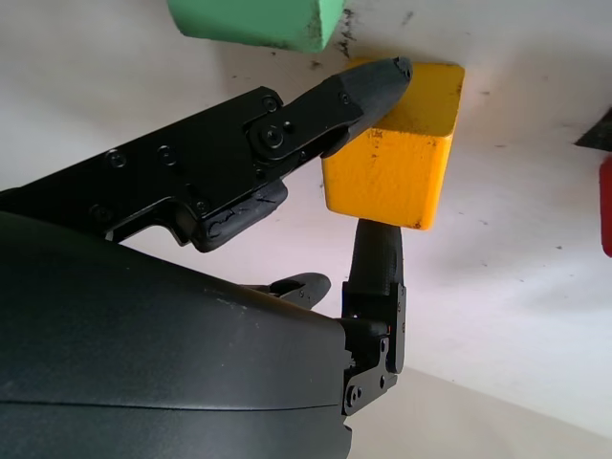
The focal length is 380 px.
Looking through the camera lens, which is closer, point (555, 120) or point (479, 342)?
point (555, 120)

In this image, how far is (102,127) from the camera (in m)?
0.278

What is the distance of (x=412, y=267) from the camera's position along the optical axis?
1.024 feet

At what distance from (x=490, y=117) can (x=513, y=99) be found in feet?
0.040

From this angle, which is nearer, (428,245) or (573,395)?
(428,245)

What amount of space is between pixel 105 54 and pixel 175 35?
0.187 feet

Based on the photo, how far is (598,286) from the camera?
243 mm

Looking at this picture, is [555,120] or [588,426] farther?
[588,426]

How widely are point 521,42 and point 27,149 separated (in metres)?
0.402

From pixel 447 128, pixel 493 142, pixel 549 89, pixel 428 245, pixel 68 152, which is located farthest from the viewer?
pixel 68 152

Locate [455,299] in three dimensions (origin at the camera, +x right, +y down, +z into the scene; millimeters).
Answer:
(128, 63, 338)

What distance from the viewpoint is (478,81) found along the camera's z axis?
14.9 centimetres

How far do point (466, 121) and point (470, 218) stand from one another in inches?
3.10

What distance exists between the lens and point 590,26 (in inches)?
4.74

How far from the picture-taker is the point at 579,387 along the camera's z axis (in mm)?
417

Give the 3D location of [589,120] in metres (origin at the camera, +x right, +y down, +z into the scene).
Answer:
(0.109, -0.044, 0.148)

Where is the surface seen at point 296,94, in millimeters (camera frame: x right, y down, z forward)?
(-9, -68, 188)

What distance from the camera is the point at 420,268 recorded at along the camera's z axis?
310mm

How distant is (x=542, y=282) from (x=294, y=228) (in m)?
0.191

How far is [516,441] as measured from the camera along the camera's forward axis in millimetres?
623

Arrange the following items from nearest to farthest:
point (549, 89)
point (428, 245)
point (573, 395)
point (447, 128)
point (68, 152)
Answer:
point (447, 128) → point (549, 89) → point (428, 245) → point (68, 152) → point (573, 395)

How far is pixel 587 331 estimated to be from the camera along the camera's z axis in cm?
30.1

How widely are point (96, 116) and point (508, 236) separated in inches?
11.50
